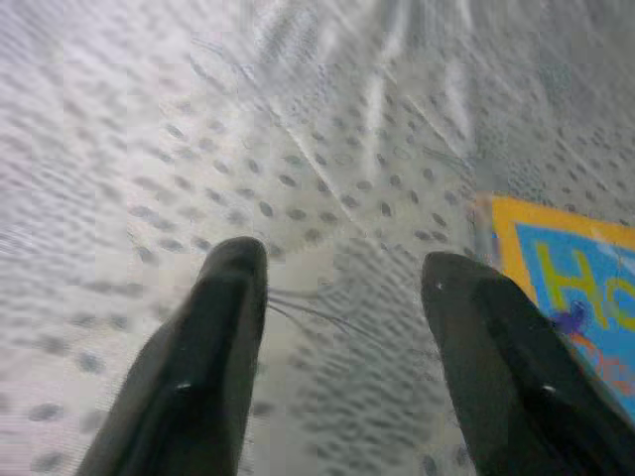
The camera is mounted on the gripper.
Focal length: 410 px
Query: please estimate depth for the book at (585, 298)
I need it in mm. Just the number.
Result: 212
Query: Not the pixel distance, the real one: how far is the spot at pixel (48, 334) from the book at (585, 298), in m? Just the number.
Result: 0.253
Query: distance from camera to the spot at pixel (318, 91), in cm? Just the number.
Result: 24.8
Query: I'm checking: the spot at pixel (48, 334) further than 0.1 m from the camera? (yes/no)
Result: yes
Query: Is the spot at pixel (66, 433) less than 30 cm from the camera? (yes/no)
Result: yes
